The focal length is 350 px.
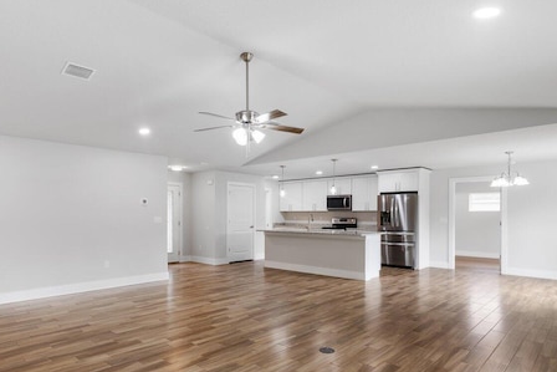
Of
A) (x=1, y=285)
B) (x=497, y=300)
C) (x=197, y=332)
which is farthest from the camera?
(x=497, y=300)

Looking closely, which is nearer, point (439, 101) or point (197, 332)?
point (197, 332)

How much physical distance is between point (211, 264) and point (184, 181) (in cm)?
245

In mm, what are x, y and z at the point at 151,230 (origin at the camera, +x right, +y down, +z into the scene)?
(-2564, 901, 6695)

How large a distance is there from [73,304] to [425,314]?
4911 mm

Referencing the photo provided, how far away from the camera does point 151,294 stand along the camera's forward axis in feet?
17.9

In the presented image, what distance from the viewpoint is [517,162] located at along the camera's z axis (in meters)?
8.11

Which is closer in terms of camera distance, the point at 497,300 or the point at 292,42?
the point at 292,42

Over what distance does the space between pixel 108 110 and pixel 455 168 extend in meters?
7.77

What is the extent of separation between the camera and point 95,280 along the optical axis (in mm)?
5738

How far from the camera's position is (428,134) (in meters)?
5.59

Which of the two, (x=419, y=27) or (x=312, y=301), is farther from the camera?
(x=312, y=301)

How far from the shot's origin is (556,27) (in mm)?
2766

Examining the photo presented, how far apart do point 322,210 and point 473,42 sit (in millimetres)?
7491

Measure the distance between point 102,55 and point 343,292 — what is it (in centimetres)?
482

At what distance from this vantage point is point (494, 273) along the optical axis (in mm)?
8249

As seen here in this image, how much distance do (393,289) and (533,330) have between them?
7.35ft

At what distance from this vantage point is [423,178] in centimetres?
892

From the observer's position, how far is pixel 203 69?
13.4 feet

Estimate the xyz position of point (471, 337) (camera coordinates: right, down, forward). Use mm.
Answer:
(2015, 1617, 3847)

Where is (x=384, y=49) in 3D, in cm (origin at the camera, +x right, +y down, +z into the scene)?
(94, -123, 342)

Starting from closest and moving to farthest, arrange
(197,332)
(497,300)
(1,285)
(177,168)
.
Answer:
1. (197,332)
2. (1,285)
3. (497,300)
4. (177,168)

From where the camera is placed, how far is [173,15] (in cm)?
300
